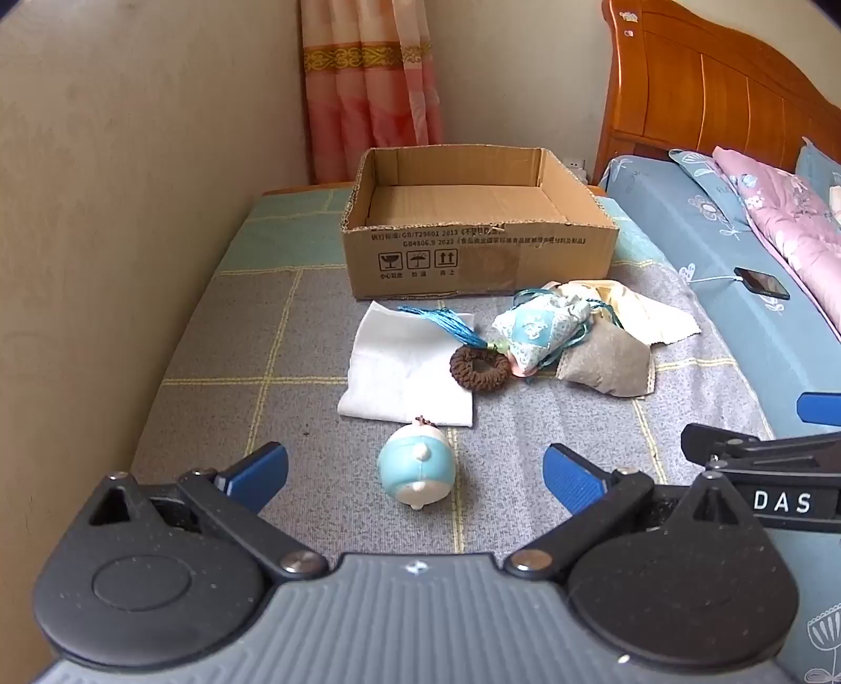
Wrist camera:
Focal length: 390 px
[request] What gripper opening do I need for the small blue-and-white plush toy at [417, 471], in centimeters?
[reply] Around 4.6 centimeters.
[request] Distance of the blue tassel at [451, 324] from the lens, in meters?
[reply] Around 0.297 meters.
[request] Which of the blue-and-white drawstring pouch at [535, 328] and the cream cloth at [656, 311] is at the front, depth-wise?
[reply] The blue-and-white drawstring pouch.
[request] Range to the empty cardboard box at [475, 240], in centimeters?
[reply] Around 32.5 centimeters.
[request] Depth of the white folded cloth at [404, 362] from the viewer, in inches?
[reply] Around 12.2 inches.
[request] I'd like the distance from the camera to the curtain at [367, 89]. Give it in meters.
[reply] Around 0.761 meters.
